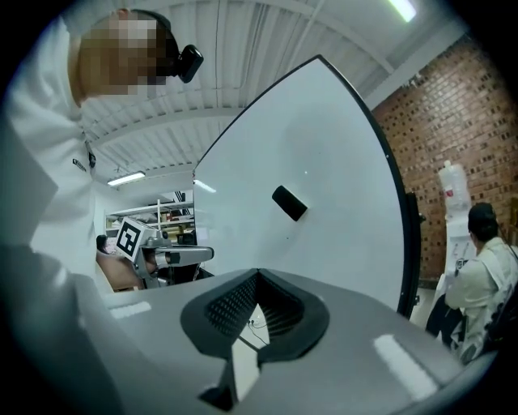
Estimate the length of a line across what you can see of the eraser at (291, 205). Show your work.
Real size ≈ 12.6 cm
Opposite edges: (274, 190), (302, 215)
Apparent size = sqrt((302 - 274)^2 + (215 - 190)^2) = 38 px
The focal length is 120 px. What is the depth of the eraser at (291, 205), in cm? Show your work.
Distance = focal length * real size / apparent size = 120 * 12.6 / 38 = 39.8 cm
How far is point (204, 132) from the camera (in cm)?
192.4
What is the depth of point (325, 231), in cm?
31.0
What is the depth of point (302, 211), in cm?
35.6
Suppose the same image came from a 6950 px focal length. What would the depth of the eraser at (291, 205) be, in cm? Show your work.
Distance = focal length * real size / apparent size = 6950 * 12.6 / 38 = 2304.5 cm
